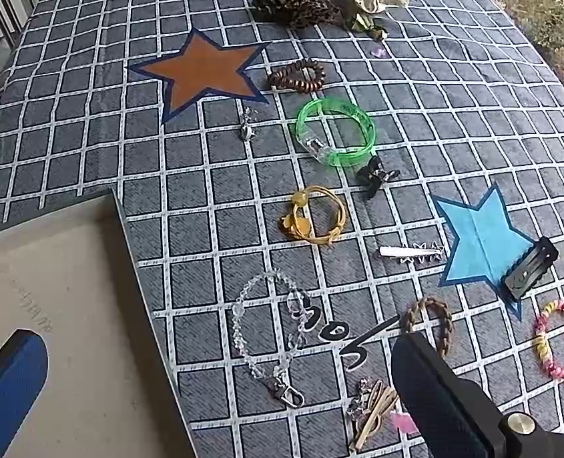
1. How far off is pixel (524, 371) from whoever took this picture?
Pixel (524, 371) sits about 29.6 cm away.
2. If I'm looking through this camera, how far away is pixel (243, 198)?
It's 35.0 cm away.
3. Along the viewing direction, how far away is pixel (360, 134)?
It's 39.6 cm away.
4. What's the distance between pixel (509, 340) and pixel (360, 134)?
About 24.0 cm.
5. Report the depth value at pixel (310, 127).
Depth: 39.4 cm.
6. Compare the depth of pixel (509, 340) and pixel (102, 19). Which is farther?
Pixel (102, 19) sits farther back.
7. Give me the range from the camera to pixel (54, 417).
Around 24.5 cm.
